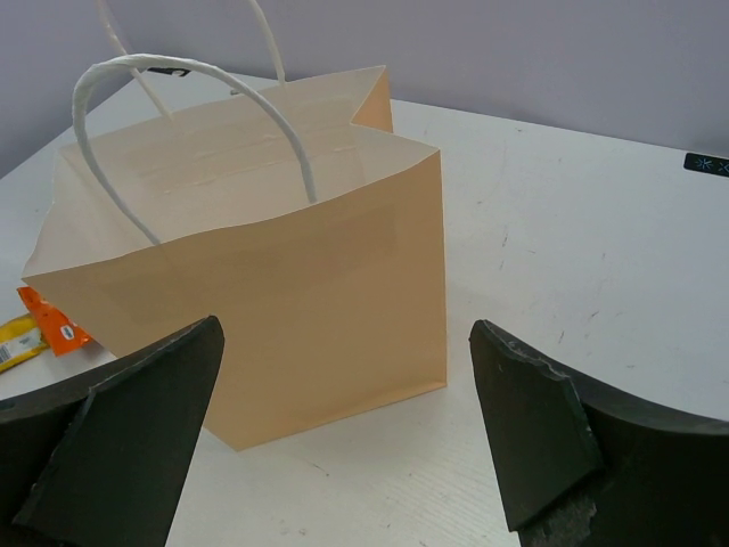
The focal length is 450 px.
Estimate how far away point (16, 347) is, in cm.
51.0
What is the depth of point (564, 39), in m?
0.546
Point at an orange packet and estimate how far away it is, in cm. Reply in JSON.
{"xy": [64, 335], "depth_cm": 48.0}
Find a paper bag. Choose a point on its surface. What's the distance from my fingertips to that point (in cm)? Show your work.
Where the fingertips would meet: pixel (346, 330), depth ≈ 14.9 cm
Paper bag: pixel (325, 290), depth ≈ 26.2 cm
Forward = object depth - fingertip depth = 26.2 - 14.9 = 11.3 cm
Right of the fingertips ≈ -1.7 cm
Down from the fingertips ≈ -1.1 cm
Total distance = sqrt(forward^2 + right^2 + down^2) = sqrt(11.3^2 + (-1.7)^2 + (-1.1)^2) = 11.5 cm
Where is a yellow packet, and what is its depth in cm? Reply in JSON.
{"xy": [21, 341], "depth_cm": 51.3}
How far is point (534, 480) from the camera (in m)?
0.097
